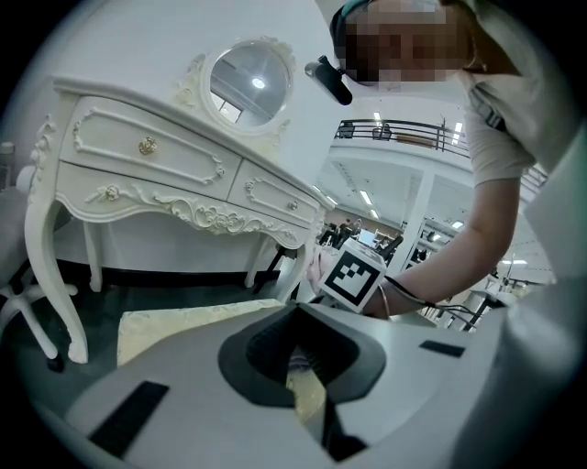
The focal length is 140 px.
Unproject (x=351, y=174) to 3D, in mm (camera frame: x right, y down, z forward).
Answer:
(1730, -1765, 3666)

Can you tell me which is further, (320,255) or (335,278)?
(320,255)

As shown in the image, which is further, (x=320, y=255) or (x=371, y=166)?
(x=371, y=166)

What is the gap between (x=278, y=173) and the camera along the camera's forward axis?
37.9cm

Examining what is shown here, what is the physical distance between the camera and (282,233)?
0.485 meters

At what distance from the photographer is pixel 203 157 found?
0.801 ft

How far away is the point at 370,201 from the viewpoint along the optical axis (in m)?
4.631

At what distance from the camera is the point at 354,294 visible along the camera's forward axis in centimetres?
15.1

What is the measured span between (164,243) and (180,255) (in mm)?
110

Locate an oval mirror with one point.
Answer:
(249, 84)

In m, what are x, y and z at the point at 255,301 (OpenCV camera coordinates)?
(-0.084, 0.154, 0.294)

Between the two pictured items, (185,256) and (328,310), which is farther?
(185,256)

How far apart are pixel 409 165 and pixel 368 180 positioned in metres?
1.680

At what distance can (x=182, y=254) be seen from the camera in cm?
64.5

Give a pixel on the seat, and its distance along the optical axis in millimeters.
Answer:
(175, 318), 160 millimeters

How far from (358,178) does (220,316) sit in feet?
14.618

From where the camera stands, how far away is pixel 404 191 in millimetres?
2879

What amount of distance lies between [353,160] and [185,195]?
342.0cm

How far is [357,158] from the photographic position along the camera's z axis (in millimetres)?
2607
